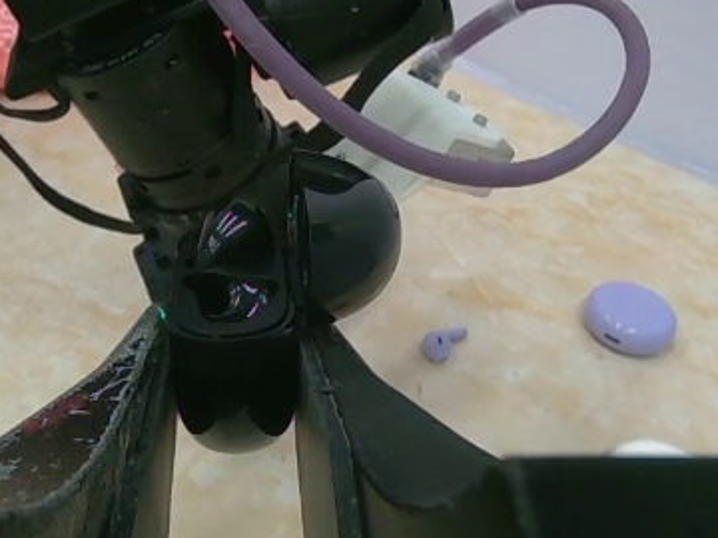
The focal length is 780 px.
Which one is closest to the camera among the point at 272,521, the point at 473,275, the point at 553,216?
the point at 272,521

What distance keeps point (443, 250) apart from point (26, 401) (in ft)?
0.882

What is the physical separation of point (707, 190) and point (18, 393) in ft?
1.672

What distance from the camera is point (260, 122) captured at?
0.898 feet

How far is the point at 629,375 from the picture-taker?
449 mm

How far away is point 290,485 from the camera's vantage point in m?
0.358

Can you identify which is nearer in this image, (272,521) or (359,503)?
(359,503)

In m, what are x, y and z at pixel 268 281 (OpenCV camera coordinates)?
(-0.015, 0.002, 0.128)

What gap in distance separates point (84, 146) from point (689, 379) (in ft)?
1.361

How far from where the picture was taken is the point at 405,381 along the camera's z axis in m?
0.418

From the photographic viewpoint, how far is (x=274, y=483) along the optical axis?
35.7 centimetres

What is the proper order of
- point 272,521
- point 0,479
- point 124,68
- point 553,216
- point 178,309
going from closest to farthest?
point 0,479, point 178,309, point 124,68, point 272,521, point 553,216

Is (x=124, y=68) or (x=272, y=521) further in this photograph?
(x=272, y=521)

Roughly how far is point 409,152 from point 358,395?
119 mm

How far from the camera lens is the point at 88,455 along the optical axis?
0.078 meters

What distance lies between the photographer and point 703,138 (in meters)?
0.633

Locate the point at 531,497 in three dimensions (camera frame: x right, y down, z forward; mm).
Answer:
(8, 10, 37)

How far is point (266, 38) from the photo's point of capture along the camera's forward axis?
19.9 centimetres

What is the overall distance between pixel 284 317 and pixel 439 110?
0.206m

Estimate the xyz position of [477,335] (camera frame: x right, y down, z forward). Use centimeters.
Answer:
(6.5, 3.7, 45.4)

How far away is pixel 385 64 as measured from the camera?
0.830 feet

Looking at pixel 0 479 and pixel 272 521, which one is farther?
pixel 272 521

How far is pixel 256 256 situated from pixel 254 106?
0.145m
